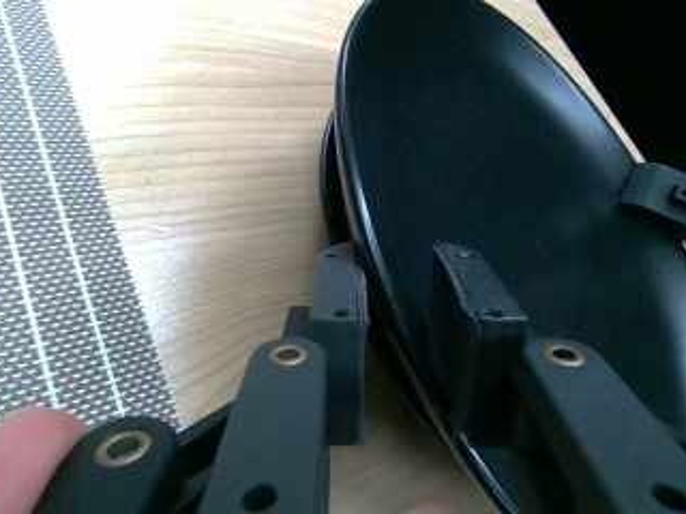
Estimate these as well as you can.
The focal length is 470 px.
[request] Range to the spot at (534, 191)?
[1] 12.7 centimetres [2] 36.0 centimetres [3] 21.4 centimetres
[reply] 3
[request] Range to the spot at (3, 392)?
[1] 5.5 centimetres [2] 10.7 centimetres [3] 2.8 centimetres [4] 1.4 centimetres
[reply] 2
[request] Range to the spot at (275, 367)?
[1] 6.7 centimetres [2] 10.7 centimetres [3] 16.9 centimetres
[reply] 1
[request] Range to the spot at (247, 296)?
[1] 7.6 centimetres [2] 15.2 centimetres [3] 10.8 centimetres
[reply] 2
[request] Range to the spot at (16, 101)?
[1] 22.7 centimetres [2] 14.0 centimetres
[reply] 2
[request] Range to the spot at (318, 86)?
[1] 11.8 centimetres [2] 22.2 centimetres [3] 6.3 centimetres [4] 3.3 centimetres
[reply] 2
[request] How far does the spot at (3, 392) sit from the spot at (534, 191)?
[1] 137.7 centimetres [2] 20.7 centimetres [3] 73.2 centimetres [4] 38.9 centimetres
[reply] 2
